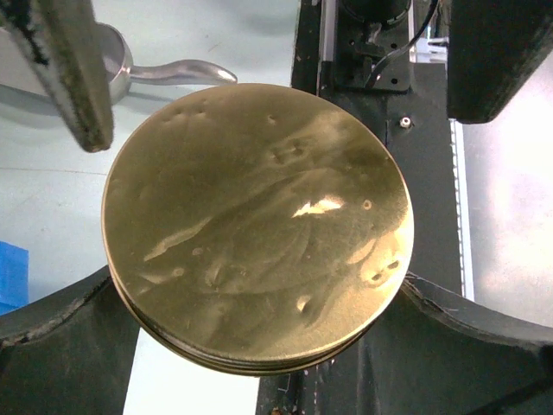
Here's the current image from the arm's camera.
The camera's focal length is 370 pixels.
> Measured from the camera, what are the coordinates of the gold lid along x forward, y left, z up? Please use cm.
(9.5, 0.0, -0.2)
